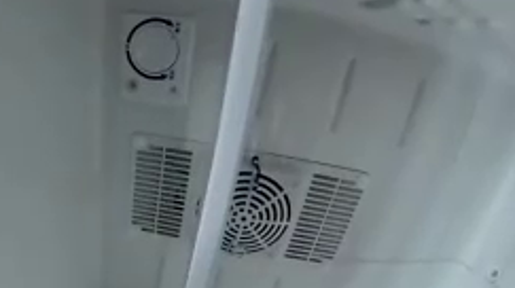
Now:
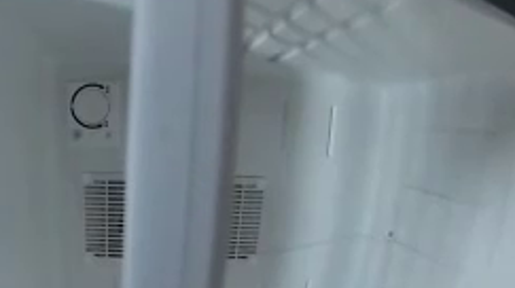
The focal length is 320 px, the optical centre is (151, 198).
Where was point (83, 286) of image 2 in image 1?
[125, 259]
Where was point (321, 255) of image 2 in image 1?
[407, 275]
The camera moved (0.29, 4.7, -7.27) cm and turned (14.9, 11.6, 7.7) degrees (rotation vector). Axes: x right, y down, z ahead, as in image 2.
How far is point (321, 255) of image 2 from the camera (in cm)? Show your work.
Match in image 1: (407, 275)
Lens distortion: too large to triangulate
Estimated depth ~ 35.1 cm
